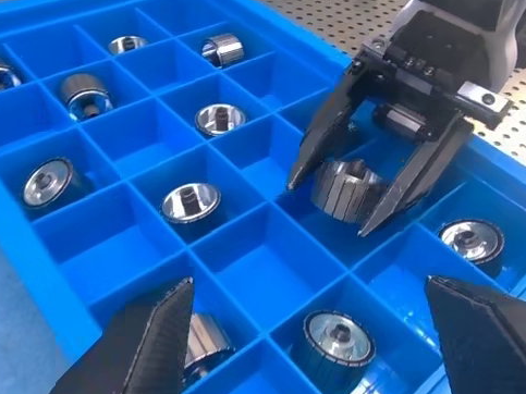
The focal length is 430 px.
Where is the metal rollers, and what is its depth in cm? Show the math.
Pixel: (190, 201)
Opposite edges: (161, 203), (218, 203)
Apparent size = 218 - 161 = 57 px
Real size ≈ 3.2 cm
Distance from the camera = focal length * real size / apparent size = 430 * 3.2 / 57 = 24.1 cm
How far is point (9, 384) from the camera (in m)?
0.192
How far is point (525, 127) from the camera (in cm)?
38.8
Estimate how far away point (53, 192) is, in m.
0.224
